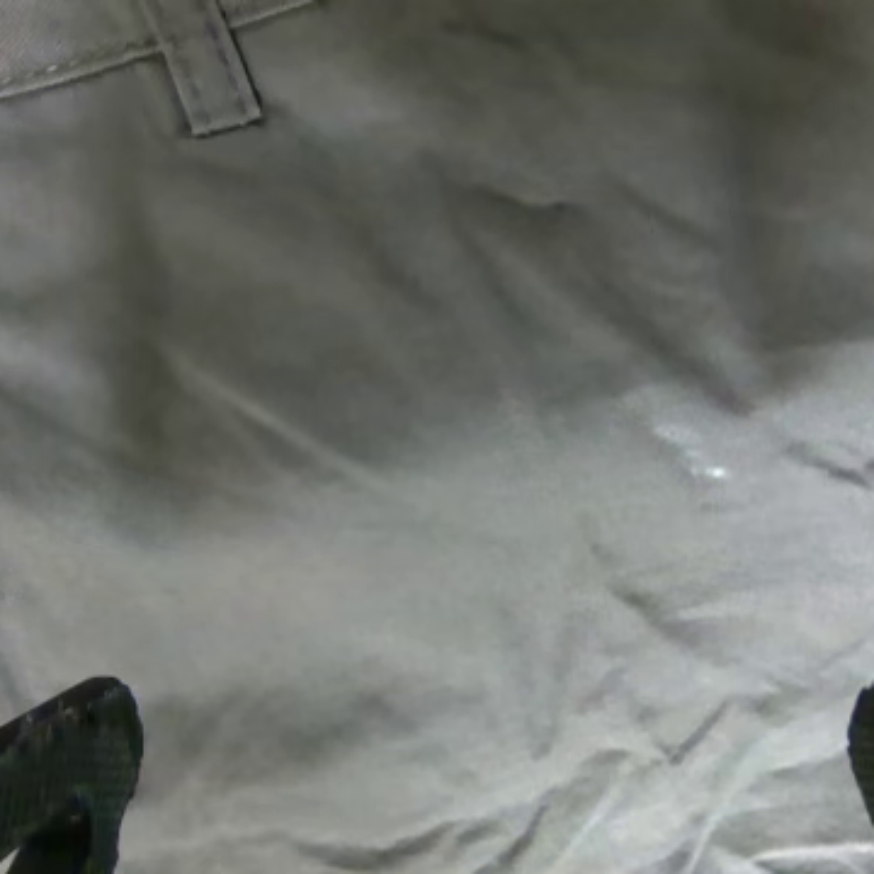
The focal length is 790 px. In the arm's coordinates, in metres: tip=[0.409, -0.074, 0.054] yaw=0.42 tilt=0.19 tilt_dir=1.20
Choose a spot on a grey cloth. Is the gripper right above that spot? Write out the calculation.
Grey cloth: at (571, 396)
Going straight down, the gripper lands at: (453, 509)
Error right in the picture ≈ 0.023 m
Error up in the picture ≈ 0.022 m
Picture right, in the arm's axes = (cos(yaw), sin(yaw)) = (cos(0.42), sin(0.42)) = (0.913, 0.408)
Picture up, in the arm's axes = (-sin(yaw), cos(yaw)) = (-0.408, 0.913)
Move = error right * picture right + error up * picture up = 0.023 * (0.913, 0.408) + 0.022 * (-0.408, 0.913) = (0.012, 0.029) m
New position = tip + move = (0.409, -0.074) + (0.012, 0.029) = (0.421, -0.045) m
Length of the move = sqrt(0.012^2 + 0.029^2) = 0.031 m
Lined up (within 0.02 m)? 0.031 >= 0.02, so no
